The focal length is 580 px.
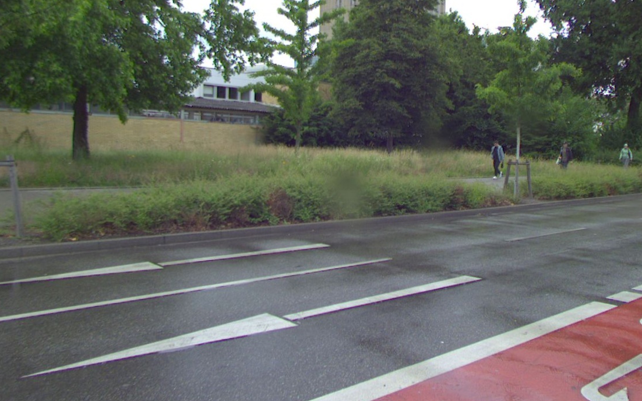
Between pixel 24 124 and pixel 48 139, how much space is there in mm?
1186

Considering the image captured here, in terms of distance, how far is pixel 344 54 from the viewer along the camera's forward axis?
30.4 meters

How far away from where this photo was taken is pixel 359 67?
92.1 feet

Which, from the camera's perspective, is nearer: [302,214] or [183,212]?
[183,212]

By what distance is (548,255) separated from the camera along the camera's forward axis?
857cm

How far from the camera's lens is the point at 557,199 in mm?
17192

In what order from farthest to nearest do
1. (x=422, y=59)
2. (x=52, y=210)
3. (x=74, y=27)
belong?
(x=422, y=59)
(x=74, y=27)
(x=52, y=210)

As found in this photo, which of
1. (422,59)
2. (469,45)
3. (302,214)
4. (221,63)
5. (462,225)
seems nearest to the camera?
(302,214)

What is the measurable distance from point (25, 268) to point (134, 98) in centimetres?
1168

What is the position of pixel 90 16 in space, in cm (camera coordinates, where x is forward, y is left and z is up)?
(1443, 573, 440)

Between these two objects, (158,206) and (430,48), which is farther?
(430,48)

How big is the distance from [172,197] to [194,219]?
53 centimetres

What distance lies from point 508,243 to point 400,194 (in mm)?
3790

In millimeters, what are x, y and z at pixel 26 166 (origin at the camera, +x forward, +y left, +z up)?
(15622, 7716, 889)

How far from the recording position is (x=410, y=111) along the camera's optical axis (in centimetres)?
3007

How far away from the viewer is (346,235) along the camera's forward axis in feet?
34.1

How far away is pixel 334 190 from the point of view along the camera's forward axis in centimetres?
1212

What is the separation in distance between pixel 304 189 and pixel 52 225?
4.73 m

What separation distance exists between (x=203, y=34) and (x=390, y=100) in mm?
10472

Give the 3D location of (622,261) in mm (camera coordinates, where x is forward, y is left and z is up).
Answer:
(8104, -4300, -836)

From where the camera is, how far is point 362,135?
1427 inches

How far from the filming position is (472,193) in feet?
48.5

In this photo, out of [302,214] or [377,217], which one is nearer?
[302,214]
